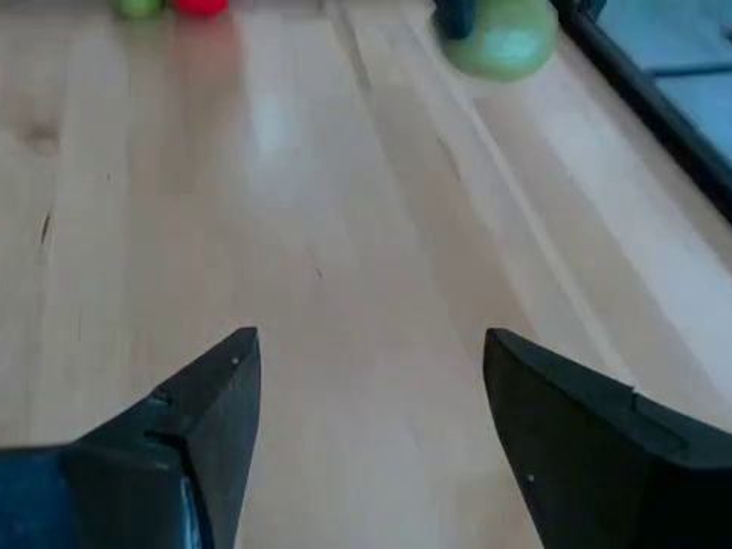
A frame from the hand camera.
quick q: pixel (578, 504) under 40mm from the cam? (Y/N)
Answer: N
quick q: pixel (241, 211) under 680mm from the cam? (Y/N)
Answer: Y
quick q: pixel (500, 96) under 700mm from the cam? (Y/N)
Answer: Y
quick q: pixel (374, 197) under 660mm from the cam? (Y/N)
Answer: Y
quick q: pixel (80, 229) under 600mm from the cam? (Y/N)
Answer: Y
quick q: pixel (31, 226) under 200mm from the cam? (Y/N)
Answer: N
